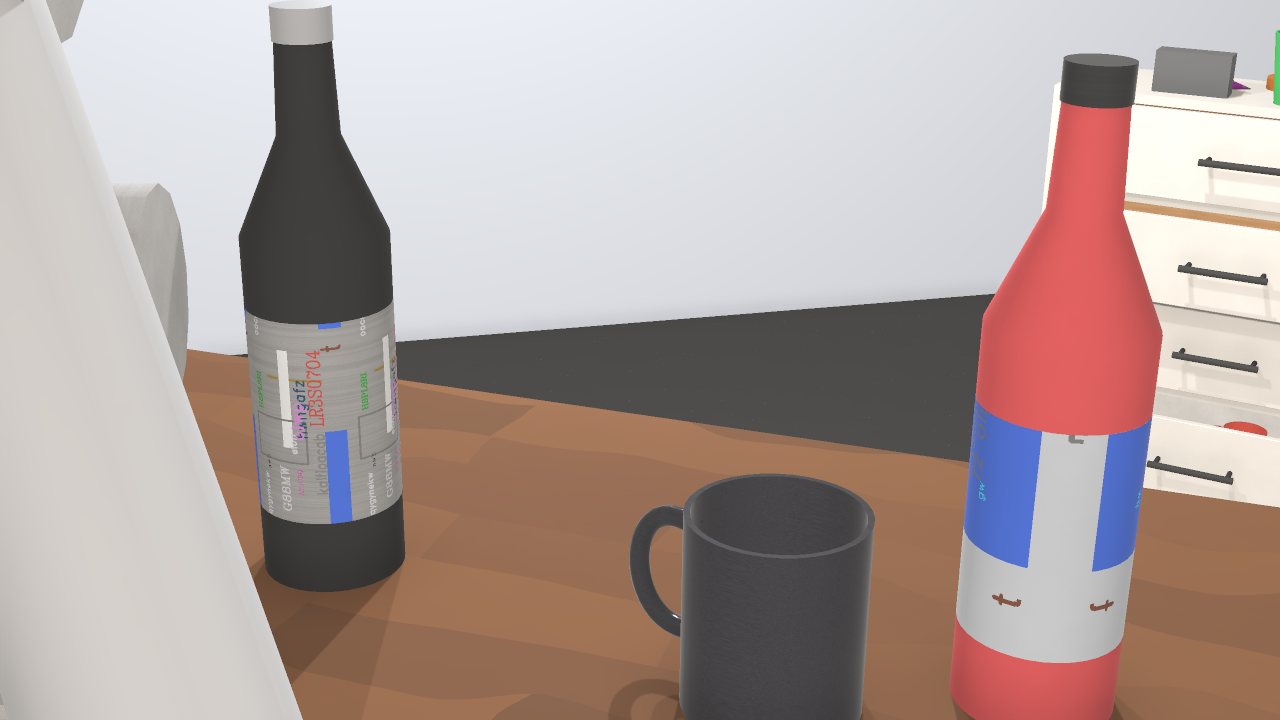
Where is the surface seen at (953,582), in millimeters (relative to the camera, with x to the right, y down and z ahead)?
(169, 120, 865)

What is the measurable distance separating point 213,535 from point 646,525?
1.042 ft

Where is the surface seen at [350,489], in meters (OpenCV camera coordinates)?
(-0.150, 0.067, 0.831)

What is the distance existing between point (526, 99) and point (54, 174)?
320.7 centimetres

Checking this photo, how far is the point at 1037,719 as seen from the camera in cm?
72.4

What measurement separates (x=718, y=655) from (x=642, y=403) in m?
2.709

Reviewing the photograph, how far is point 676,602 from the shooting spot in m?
0.841

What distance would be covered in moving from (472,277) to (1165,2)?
1.846 metres

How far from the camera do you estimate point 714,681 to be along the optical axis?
0.714 m

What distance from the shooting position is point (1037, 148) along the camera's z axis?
4026 millimetres

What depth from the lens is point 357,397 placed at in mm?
817

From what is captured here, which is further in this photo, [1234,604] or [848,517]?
[1234,604]

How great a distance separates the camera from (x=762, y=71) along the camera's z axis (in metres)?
3.765

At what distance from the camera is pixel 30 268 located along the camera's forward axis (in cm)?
46.3

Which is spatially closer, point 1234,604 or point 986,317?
point 986,317

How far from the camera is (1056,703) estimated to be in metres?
0.720

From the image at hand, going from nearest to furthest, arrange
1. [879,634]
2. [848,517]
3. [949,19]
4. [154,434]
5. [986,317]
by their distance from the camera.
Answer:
[154,434], [986,317], [848,517], [879,634], [949,19]

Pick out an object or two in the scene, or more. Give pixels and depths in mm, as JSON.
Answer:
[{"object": "bottle", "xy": [1060, 432], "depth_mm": 675}]
